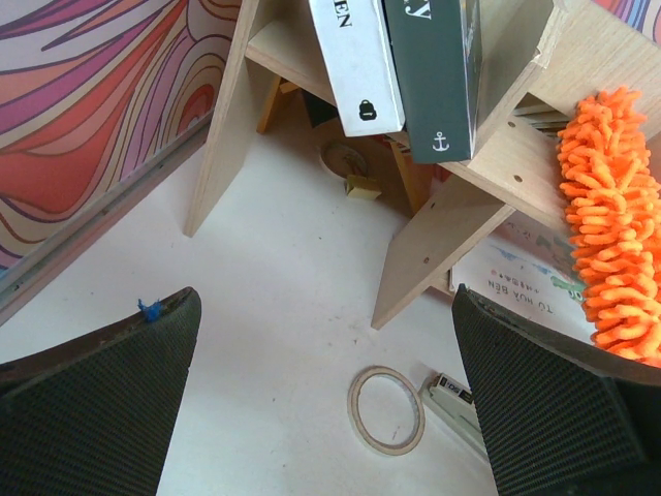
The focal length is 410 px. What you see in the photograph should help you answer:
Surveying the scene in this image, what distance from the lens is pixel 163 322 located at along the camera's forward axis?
0.115 meters

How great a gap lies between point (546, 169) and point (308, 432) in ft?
1.124

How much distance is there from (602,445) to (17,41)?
414mm

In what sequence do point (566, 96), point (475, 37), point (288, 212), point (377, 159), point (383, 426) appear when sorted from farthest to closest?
point (377, 159) > point (288, 212) > point (383, 426) > point (566, 96) > point (475, 37)

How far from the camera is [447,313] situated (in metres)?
0.575

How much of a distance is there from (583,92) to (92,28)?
0.458 m

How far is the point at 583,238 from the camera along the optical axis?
31.5 cm

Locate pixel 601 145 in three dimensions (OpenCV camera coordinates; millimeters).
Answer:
(236, -89, 349)

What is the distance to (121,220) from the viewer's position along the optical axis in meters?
0.449

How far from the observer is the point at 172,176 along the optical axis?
514mm

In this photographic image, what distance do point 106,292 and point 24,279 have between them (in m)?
0.107

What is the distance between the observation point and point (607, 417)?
0.219 feet

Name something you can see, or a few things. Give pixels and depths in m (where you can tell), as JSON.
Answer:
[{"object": "shelf leg", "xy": [440, 238], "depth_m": 0.444}, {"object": "small box", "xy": [448, 398], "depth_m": 0.452}, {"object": "tape ring", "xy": [385, 411]}, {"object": "duster", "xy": [614, 227], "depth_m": 0.300}]

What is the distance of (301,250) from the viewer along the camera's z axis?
0.531 meters

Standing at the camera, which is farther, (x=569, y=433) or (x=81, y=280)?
(x=81, y=280)

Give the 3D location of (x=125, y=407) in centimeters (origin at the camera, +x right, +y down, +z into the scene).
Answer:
(-4.8, 3.8, 9.4)

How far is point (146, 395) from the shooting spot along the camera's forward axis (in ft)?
0.344

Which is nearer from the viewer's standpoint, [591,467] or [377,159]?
[591,467]
